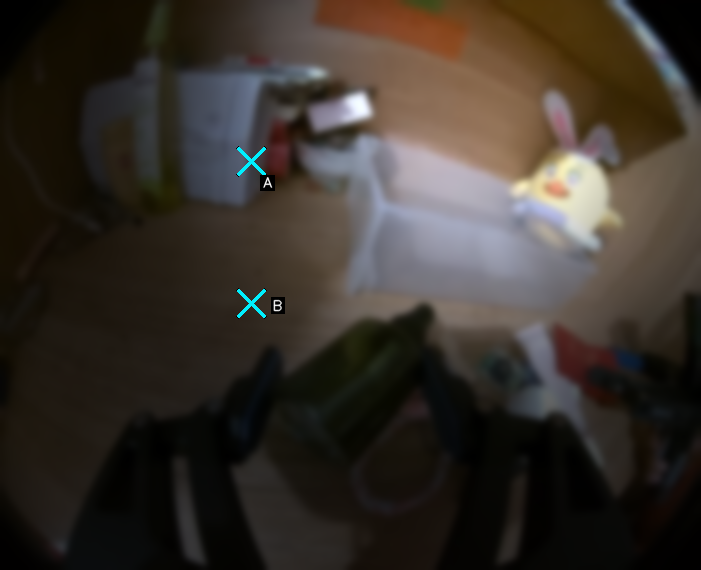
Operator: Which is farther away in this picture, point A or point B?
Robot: Point A.
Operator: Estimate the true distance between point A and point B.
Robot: Approx. 143 mm.
